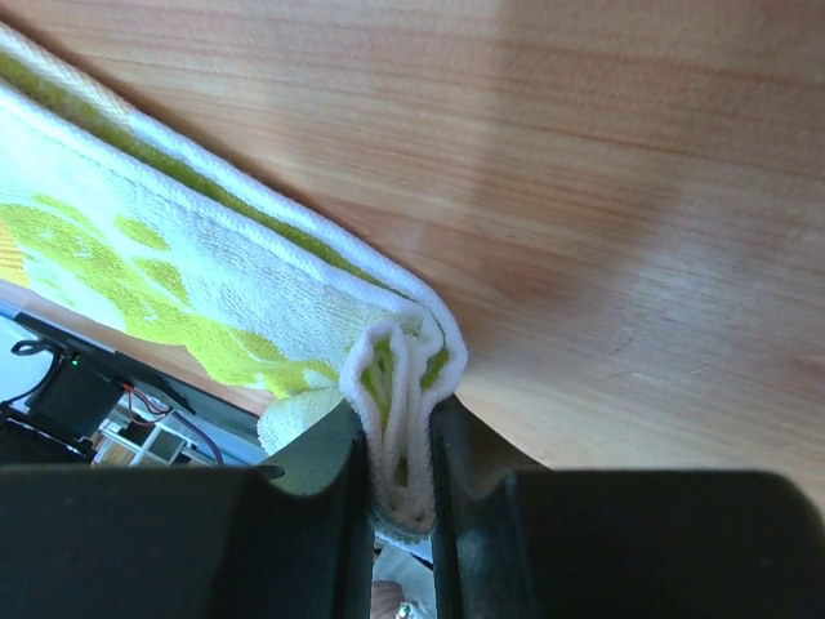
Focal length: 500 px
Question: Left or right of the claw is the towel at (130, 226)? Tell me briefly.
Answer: In the photo, the towel at (130, 226) is found to the left of the gripper.

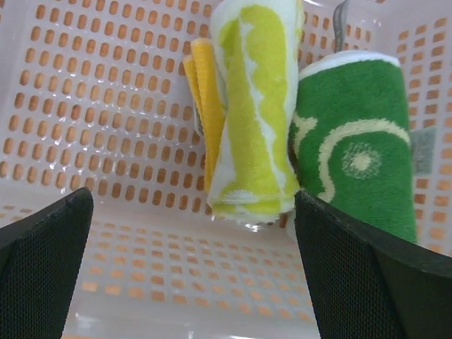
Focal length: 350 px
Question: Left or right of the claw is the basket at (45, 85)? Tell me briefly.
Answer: In the photo, the basket at (45, 85) is found to the left of the gripper.

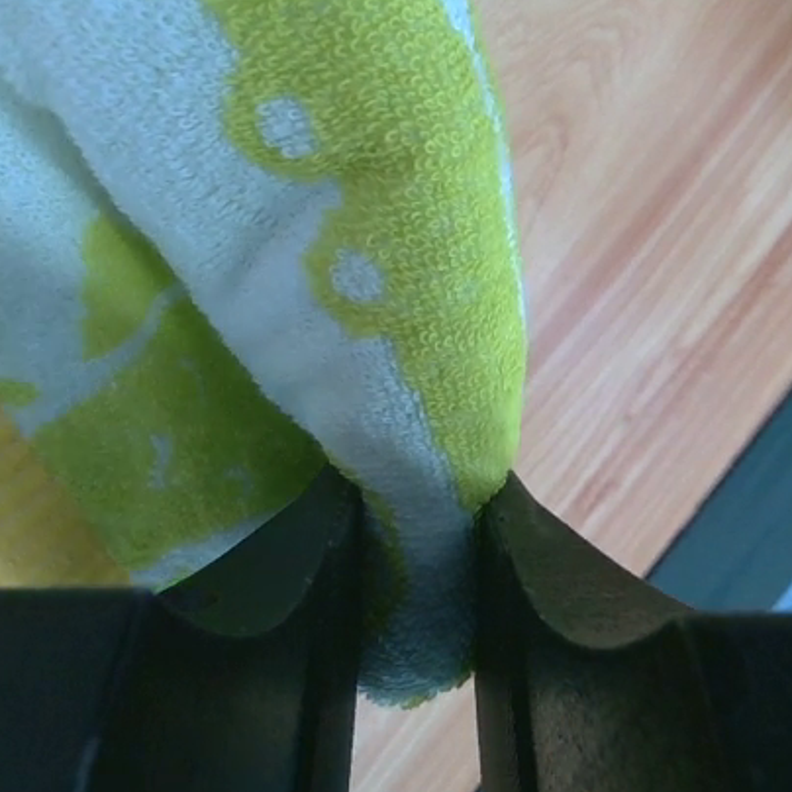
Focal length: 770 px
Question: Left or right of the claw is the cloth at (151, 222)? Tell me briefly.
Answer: In the photo, the cloth at (151, 222) is found to the left of the gripper.

